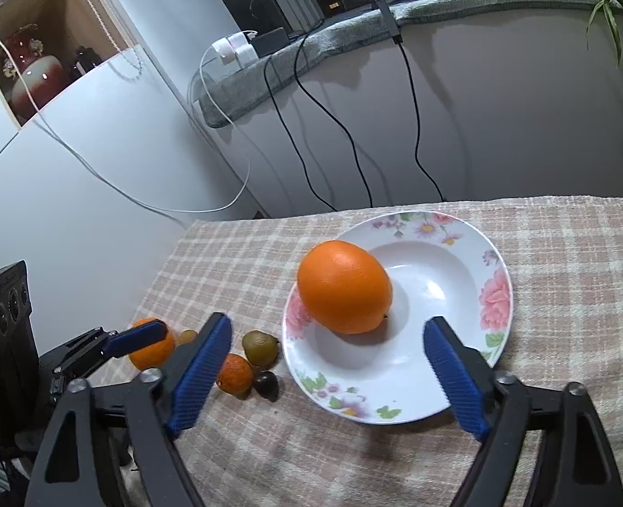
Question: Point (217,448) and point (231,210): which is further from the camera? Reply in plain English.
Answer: Looks like point (231,210).

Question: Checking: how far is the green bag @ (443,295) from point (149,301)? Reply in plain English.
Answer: I can't find the green bag in this picture.

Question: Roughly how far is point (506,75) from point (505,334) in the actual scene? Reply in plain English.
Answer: Just about 13.3 in.

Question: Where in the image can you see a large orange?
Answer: (345,294)

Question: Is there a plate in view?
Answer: Yes

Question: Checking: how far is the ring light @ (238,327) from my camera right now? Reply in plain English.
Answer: There isn't a ring light in this view.

